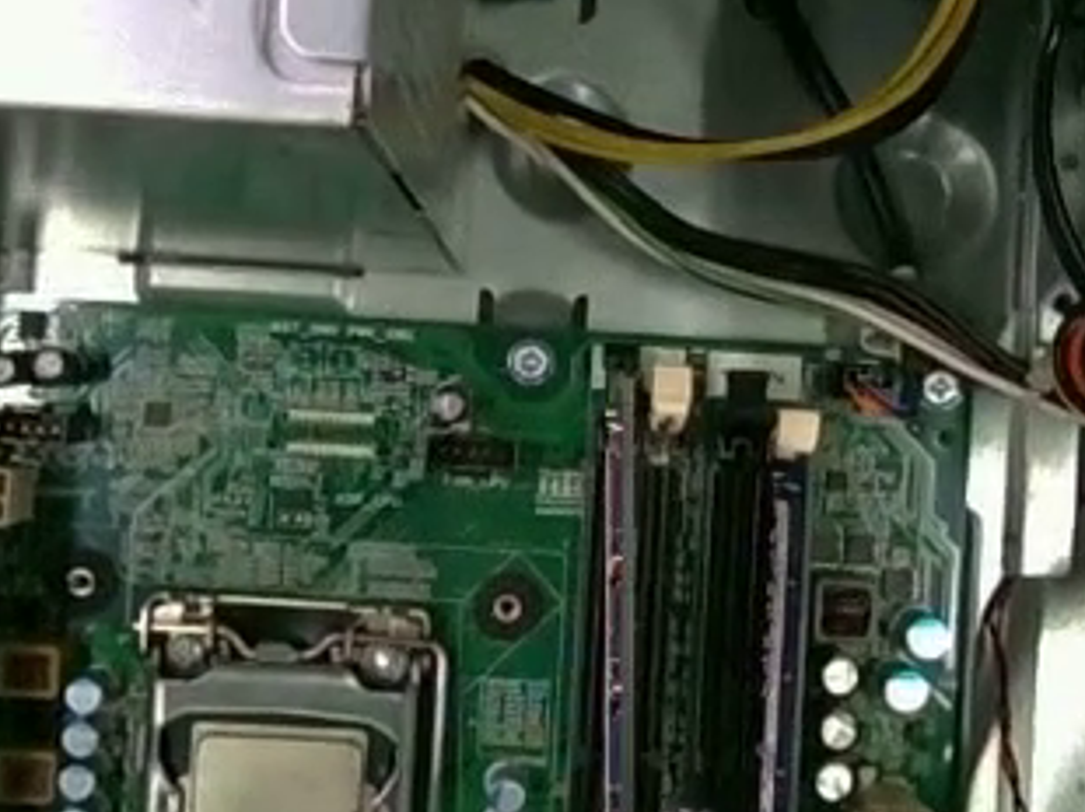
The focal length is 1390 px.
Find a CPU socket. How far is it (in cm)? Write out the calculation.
Pixel: (288, 785)
Opposite edges: (145, 789), (422, 801)
Size in the image = √((422 − 145)² + (801 − 789)²) = 277 px
Real size ≈ 4.7 cm
Depth = focal length × real size ÷ size in the image = 1390 × 4.7 ÷ 277 = 23.6 cm
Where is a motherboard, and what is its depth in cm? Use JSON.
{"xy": [110, 673], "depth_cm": 24.3}
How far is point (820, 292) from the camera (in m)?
0.244
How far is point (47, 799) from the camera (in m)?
0.236
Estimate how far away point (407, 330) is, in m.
0.247
